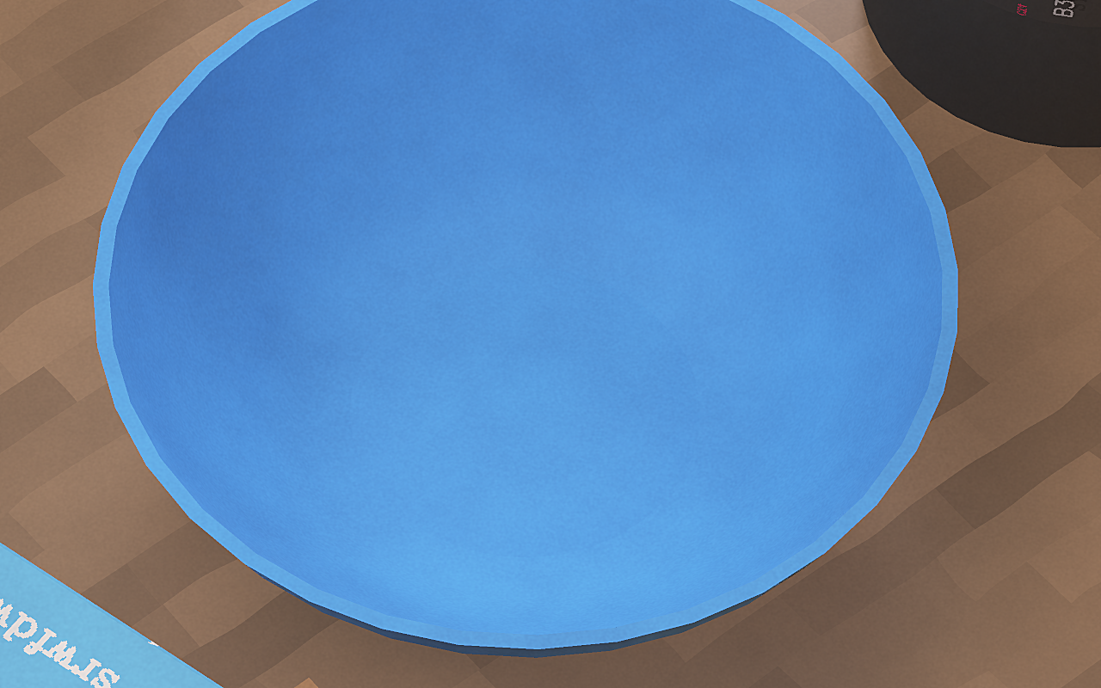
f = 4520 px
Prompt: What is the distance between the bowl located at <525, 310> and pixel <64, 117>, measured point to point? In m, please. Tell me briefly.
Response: Approximately 0.109 m.

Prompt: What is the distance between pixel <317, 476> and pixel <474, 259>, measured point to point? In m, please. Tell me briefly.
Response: Approximately 0.061 m.

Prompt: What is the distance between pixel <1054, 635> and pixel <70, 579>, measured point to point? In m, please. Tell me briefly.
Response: Approximately 0.191 m.

